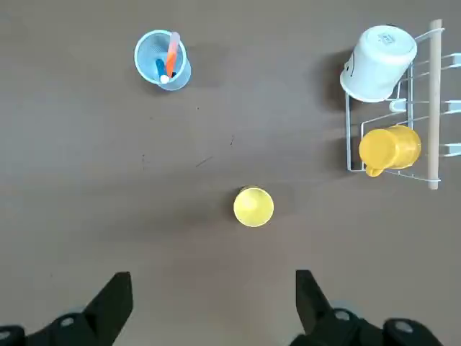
From the hand's current position, the yellow IKEA cup seen at <253, 205> is to the right.
From the viewpoint of this photo, the yellow IKEA cup seen at <253, 205> is 54.3 cm away.
